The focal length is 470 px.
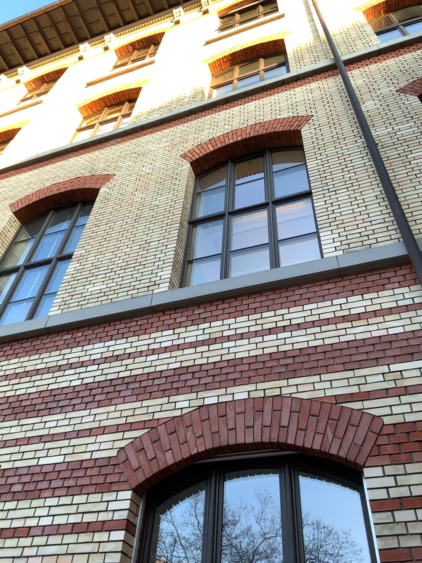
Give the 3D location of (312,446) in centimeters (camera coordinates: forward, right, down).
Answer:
(333, 73, 121)

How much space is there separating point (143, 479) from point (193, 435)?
0.51 meters

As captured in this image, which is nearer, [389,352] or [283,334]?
[389,352]

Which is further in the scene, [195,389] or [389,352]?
[195,389]

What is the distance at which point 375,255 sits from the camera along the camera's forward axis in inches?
170

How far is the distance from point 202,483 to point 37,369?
2.17m

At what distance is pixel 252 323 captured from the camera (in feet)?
14.3

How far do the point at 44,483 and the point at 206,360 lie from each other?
1.67 m

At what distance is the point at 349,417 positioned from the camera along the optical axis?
3369 millimetres

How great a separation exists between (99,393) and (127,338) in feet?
2.13

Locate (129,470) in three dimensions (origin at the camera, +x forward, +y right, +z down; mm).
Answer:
(3697, -636, 1538)

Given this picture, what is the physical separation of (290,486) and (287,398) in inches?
24.8

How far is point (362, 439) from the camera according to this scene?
10.6ft

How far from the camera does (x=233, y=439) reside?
3566 millimetres

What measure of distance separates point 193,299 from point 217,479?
72.1 inches

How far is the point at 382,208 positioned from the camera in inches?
187

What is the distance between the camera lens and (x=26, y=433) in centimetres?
430

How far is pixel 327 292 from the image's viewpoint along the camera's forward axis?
4.31 meters

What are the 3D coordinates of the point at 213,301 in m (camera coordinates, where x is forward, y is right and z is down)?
(4.74, 0.03, 0.26)

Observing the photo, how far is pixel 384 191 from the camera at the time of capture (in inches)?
190
